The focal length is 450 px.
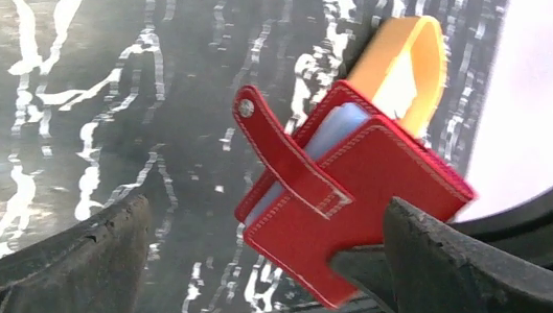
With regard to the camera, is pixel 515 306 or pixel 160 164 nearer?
pixel 515 306

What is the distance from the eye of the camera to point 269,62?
0.328 meters

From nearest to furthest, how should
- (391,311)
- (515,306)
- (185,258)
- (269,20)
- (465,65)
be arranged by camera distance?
1. (515,306)
2. (391,311)
3. (185,258)
4. (269,20)
5. (465,65)

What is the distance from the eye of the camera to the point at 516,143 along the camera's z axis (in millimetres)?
775

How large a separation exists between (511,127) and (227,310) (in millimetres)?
650

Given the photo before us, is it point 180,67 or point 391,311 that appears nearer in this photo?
point 391,311

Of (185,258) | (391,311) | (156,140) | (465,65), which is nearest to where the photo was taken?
(391,311)

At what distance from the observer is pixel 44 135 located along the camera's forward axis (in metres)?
0.212

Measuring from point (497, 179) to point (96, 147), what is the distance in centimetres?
72.9

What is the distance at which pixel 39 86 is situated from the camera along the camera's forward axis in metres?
0.206

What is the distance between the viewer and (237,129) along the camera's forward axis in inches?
12.43

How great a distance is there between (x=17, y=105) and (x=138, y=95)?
6.4cm

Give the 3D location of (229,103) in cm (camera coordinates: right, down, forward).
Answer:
(-3.2, -3.5, 30.4)

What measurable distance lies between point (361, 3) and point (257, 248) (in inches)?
10.49

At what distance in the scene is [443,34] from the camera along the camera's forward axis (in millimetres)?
582

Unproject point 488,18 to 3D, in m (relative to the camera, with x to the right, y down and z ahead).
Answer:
(0.339, -0.221, 0.718)

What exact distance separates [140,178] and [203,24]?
100 mm

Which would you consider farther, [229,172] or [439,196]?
[229,172]

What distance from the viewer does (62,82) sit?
214mm

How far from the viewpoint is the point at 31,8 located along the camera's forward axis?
0.197 m

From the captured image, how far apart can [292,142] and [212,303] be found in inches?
6.61

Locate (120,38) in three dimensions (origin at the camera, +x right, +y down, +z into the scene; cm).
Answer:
(-8.1, -6.2, 23.3)

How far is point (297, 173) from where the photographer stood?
0.705ft
